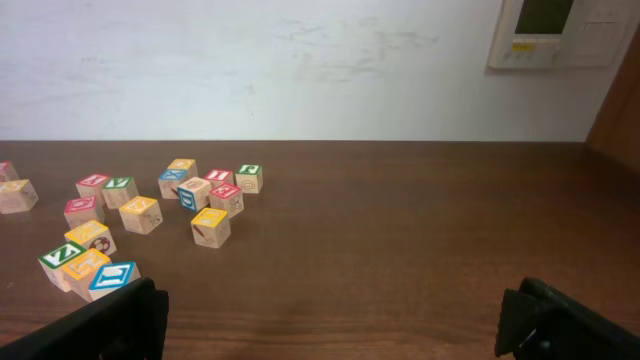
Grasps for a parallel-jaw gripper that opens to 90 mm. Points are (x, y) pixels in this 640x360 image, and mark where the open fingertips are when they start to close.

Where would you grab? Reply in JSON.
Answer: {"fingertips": [[105, 231], [169, 205]]}

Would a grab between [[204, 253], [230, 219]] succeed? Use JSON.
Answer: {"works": true}

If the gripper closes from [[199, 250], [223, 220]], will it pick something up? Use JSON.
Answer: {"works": true}

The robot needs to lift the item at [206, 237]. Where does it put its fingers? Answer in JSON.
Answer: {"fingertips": [[182, 236], [242, 227]]}

